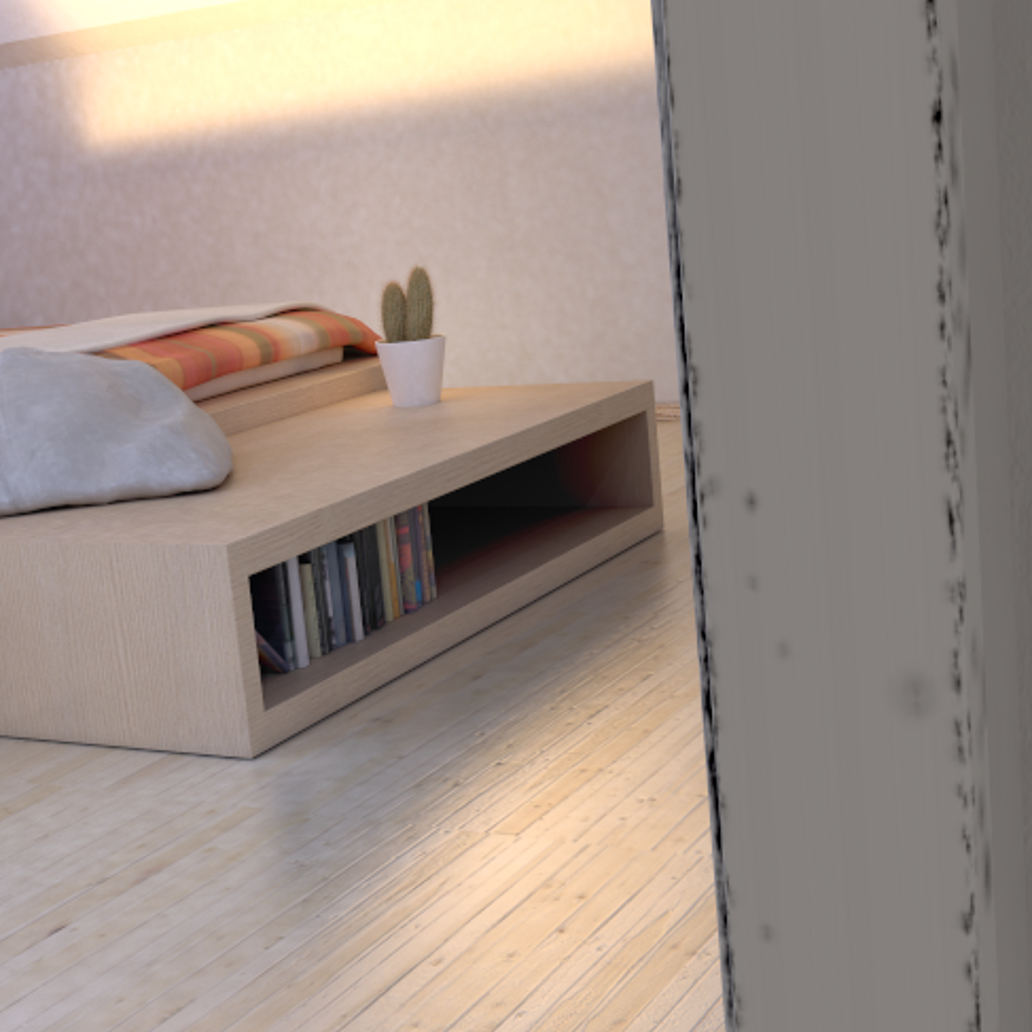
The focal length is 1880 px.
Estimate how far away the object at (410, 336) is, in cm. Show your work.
Opposite edges: (396, 282), (423, 406)
Physical size ≈ 25.6 cm
Size in pixels = sqrt((423 - 396)^2 + (406 - 282)^2) = 127 px
Distance = focal length * physical size / size in pixels = 1880 * 25.6 / 127 = 379.0 cm
